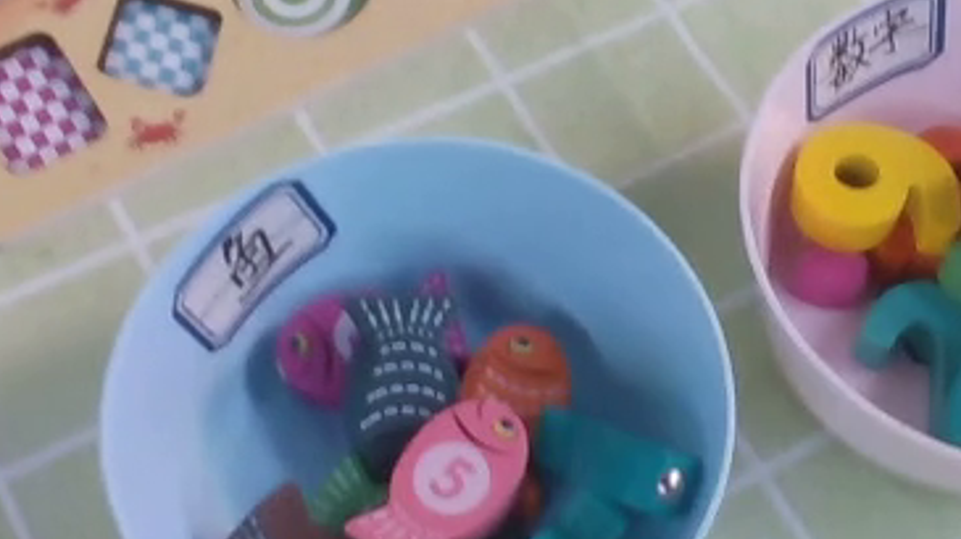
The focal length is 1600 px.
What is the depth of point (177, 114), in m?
0.379
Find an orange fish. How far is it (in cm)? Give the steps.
Pixel: (519, 366)
Edge pixels: (477, 353), (569, 392)
Size in the image = sqrt((569 - 477)^2 + (392 - 353)^2) = 100 px
Actual size: about 2.1 cm
Depth = focal length * actual size / size in the image = 1600 * 2.1 / 100 = 33.6 cm
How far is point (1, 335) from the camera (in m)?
0.356
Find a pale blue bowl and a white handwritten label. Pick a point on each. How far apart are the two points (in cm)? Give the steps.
Pale blue bowl: pixel (538, 240), depth: about 34.4 cm
White handwritten label: pixel (280, 232), depth: about 33.3 cm
Offset in the image plane: about 5.3 cm
Depth offset = 34.4 - 33.3 = 1.1 cm
Straight-line distance = sqrt(offset in the image plane^2 + depth offset^2) = sqrt(5.3^2 + 1.1^2) = 5.4 cm
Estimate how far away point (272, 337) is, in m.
0.349
